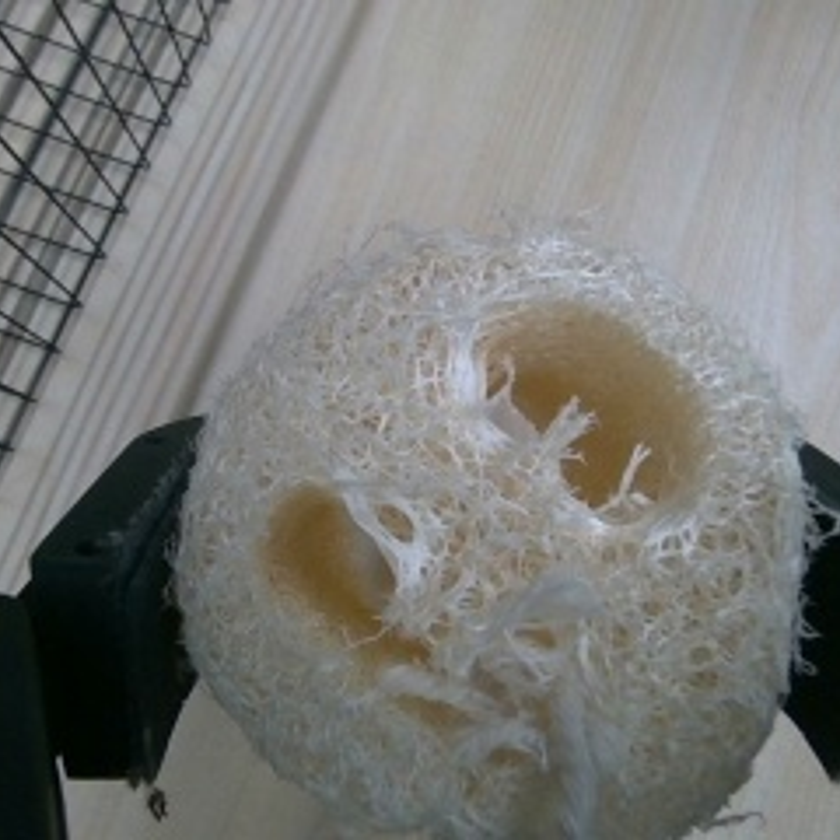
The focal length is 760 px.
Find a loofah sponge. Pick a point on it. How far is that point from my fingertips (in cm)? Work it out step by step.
Where the fingertips would meet: at (460, 471), depth ≈ 11.4 cm
Loofah sponge: at (495, 519), depth ≈ 6.8 cm
Forward = object depth - fingertip depth = 6.8 - 11.4 = -4.6 cm
Right of the fingertips ≈ -0.1 cm
Down from the fingertips ≈ 0.1 cm
Straight-line distance = sqrt(forward^2 + right^2 + down^2) = sqrt((-4.6)^2 + (-0.1)^2 + 0.1^2) = 4.6 cm
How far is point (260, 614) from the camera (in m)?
0.069
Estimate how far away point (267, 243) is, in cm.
19.6
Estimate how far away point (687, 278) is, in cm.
19.6
